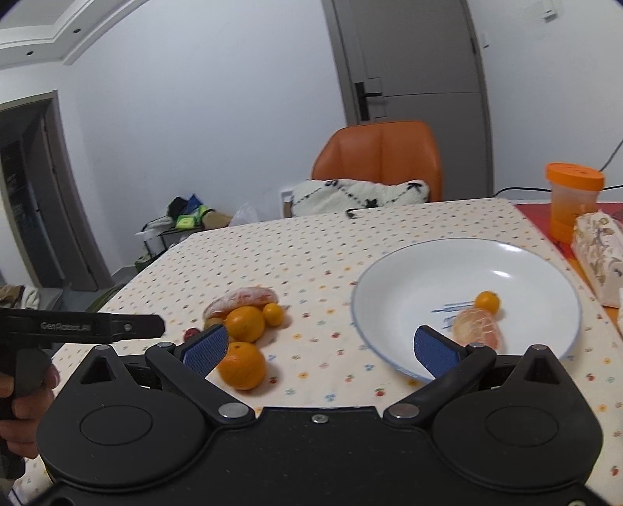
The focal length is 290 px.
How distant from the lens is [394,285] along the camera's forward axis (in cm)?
28.7

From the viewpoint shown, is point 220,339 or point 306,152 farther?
point 306,152

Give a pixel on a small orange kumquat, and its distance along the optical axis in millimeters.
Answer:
(488, 302), 222 millimeters

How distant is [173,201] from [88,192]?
1.121m

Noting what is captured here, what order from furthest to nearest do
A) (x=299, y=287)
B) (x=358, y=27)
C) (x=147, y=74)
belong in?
(x=147, y=74) → (x=358, y=27) → (x=299, y=287)

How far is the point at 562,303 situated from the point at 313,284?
0.278 m

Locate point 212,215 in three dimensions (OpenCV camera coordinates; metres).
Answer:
(-0.716, -0.277, 1.820)

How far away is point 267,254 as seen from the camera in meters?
0.467

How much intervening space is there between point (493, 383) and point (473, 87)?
1855mm

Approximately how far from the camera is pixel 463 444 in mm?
42

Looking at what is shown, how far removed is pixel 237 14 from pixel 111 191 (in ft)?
5.887

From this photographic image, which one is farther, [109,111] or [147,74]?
[109,111]

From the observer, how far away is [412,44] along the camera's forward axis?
1.294 m

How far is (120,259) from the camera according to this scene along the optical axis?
2.394 m

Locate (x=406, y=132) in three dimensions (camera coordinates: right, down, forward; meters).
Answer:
(0.290, -0.418, 0.885)

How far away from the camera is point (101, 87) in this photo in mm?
1613

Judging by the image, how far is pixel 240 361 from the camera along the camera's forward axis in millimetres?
209

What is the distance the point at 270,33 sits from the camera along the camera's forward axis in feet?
4.528
